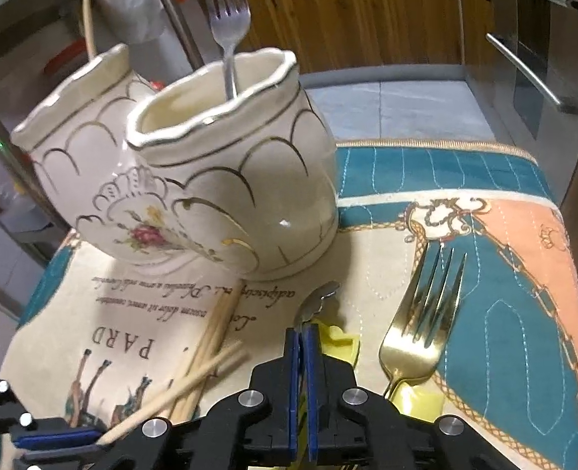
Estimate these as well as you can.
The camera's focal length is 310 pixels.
What distance is the spot @ <341, 339> from the camera at? (Unit: mm) Roughly is fine.
It's 132 mm away.
How far away does the spot @ <321, 299> sit from the point where this was shot? (Unit: mm) Roughly is fine.
That's 150 mm.
Please report the distance between the lens and the silver fork @ <228, 14>. (Unit: mm) Roughly is fine.
It's roughly 135 mm from the lens.
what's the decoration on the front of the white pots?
There is a flower motif with curved, looping outlines around it.
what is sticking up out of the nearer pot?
a fork
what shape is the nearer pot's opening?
round, with a wavy rim
Is it the case that point <156, 246> is closer to the camera than the gold fork @ <424, 326>? Yes or no?
no
